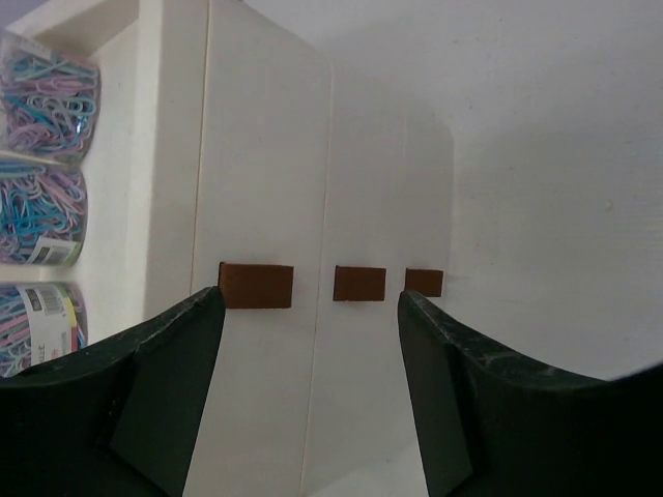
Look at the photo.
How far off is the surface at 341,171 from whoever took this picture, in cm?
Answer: Approximately 23.0 centimetres.
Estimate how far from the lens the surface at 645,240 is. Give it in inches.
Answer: Approximately 9.7 inches.
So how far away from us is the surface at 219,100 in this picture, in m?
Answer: Approximately 0.171 metres.
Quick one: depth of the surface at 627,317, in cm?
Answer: Approximately 25.1 centimetres.
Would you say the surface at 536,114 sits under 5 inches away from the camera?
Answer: Nope.
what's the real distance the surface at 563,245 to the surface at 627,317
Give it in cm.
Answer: Approximately 5.8 centimetres.
